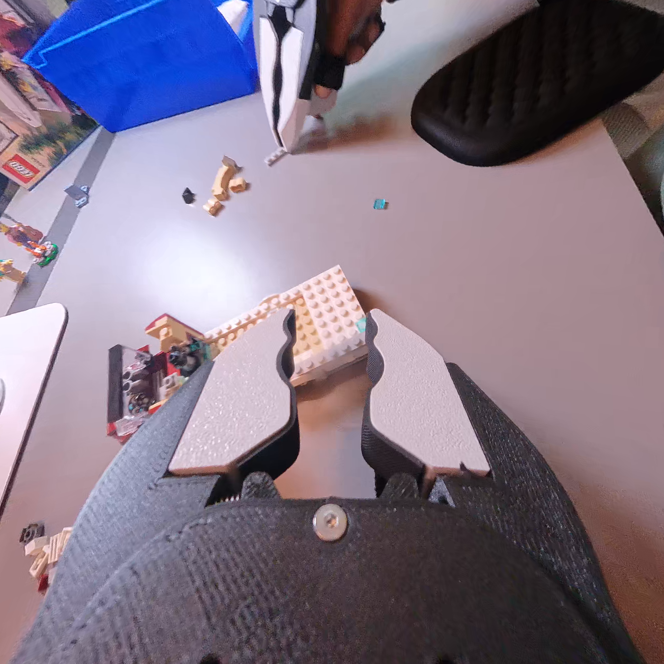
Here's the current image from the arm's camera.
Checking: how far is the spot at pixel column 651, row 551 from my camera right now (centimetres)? 12
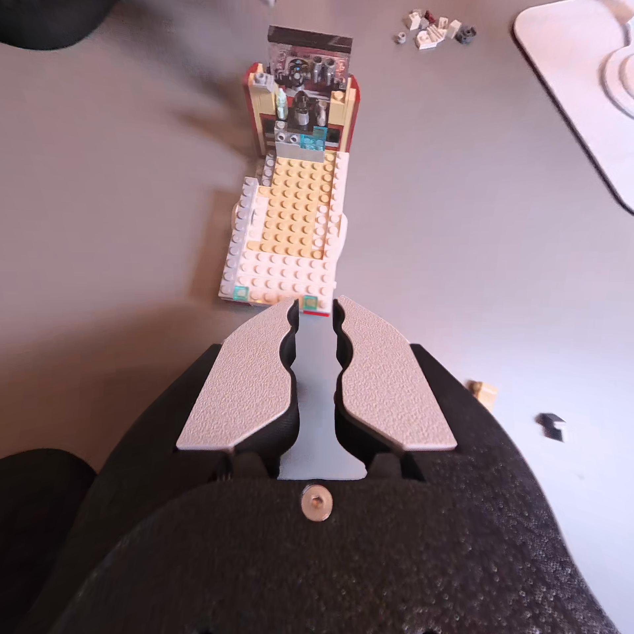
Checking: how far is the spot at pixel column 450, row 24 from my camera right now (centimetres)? 23
